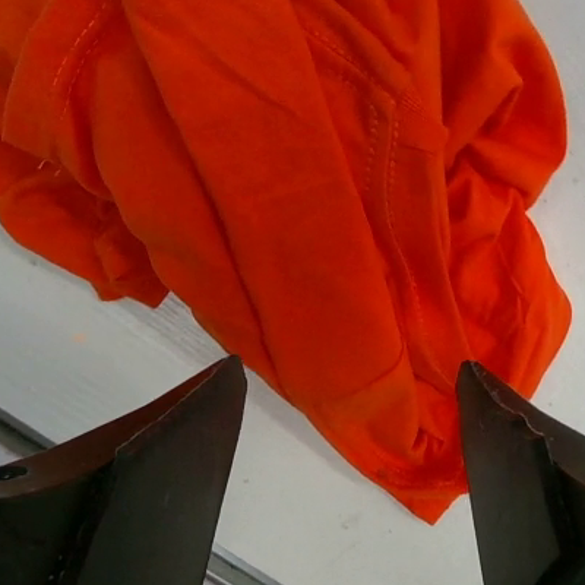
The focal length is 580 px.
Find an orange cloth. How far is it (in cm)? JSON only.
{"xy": [303, 141], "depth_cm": 19.8}
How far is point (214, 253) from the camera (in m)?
0.208
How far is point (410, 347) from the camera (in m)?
0.264
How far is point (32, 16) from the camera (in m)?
0.213
